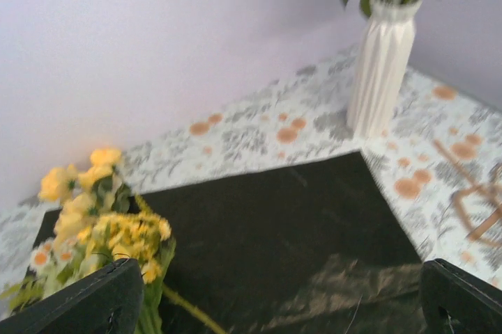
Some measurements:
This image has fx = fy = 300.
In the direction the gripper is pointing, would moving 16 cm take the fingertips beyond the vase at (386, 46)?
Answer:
no
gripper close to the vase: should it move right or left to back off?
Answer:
left
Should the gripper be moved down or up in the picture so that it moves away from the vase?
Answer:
down
